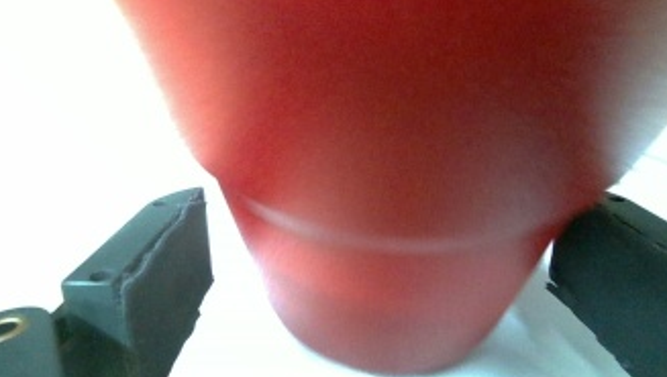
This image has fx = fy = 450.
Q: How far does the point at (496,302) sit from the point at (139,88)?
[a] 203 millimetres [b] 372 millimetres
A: [a]
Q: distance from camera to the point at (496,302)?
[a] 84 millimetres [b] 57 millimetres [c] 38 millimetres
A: [a]
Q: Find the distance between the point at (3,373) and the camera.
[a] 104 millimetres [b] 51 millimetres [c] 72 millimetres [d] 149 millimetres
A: [b]
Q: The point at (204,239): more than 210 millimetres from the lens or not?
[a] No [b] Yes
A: [a]
